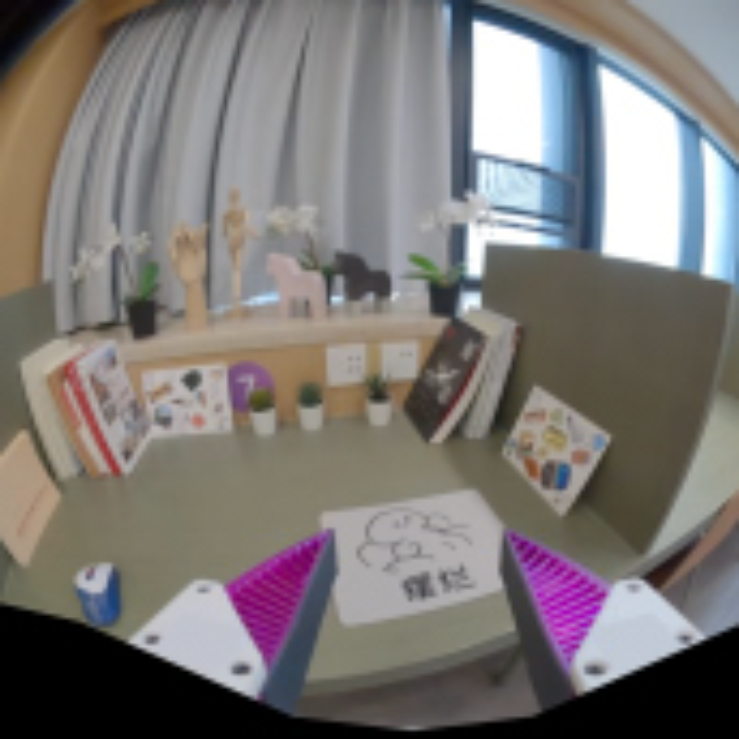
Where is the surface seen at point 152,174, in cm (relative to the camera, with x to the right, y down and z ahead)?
(-73.1, -64.2, 94.2)

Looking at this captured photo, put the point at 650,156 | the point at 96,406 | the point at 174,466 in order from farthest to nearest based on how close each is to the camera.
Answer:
the point at 650,156 → the point at 174,466 → the point at 96,406

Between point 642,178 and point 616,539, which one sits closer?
point 616,539

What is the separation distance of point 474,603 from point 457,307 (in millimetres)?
665

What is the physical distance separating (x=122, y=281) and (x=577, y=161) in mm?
1798

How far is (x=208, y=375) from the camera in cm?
76.1

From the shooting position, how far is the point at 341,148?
97.4cm

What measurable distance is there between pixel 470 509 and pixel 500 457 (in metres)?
0.17

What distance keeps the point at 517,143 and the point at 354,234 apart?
2.739 feet

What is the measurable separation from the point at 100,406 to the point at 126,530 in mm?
244

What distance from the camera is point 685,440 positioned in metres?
0.33

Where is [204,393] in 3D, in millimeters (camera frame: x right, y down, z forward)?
(-363, 47, 764)

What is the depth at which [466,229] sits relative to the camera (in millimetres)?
1304

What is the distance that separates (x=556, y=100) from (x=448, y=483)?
1703 millimetres

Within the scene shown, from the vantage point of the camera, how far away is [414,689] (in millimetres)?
801

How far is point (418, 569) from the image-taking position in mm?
430

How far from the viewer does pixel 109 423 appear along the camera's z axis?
23.30 inches

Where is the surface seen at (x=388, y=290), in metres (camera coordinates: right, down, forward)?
(0.044, -0.191, 0.890)

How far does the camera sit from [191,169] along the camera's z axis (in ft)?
2.87

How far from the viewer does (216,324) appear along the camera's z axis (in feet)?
2.72

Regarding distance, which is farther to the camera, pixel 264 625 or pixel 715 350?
pixel 715 350

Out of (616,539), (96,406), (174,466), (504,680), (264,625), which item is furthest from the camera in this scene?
(504,680)

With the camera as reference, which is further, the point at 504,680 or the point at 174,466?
the point at 504,680
